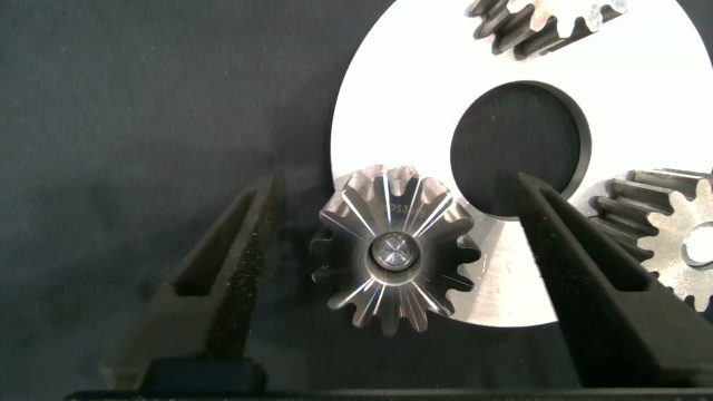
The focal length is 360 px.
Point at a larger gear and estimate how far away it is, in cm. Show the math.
Location: (397, 250)
Edge pixels: (329, 200), (445, 292)
Size in the image = √((445 - 329)² + (292 - 200)²) = 148 px
Actual size ≈ 4.5 cm
Depth = focal length × actual size / size in the image = 360 × 4.5 / 148 = 10.9 cm
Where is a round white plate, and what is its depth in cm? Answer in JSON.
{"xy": [625, 78], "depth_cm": 12.3}
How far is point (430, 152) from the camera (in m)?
0.130
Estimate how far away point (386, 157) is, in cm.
13.0
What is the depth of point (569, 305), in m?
0.091
